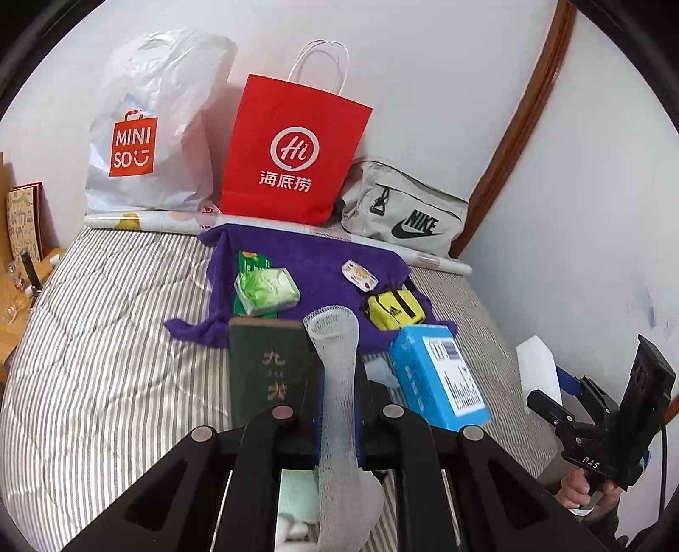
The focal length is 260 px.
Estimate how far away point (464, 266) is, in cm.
64.9
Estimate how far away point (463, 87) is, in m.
0.453
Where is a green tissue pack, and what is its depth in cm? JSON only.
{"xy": [267, 292], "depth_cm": 32.0}
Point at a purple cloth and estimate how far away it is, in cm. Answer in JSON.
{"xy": [314, 263], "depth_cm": 44.3}
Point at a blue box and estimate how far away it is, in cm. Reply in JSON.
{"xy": [441, 377], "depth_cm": 28.6}
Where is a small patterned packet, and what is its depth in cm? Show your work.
Pixel: (360, 275)
Endpoints: (344, 264), (374, 288)
Apparent span = sqrt((374 - 344)**2 + (288 - 264)**2) = 38 px
Real span ~ 6.7 cm
Distance = focal length * real span / apparent span = 260 * 6.7 / 38 = 45.8 cm
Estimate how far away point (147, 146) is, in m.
0.262
